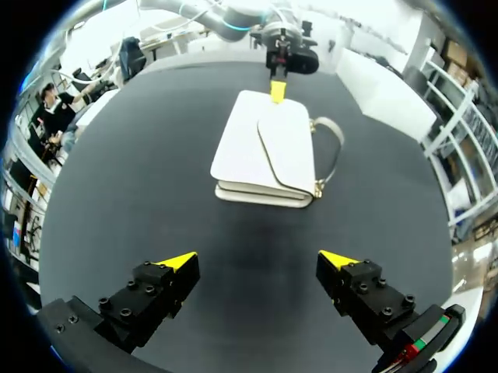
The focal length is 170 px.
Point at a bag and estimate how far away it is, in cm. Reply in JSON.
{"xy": [249, 151], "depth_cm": 20.4}
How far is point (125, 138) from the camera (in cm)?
28.8
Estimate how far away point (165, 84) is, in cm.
41.4
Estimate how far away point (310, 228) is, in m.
0.22
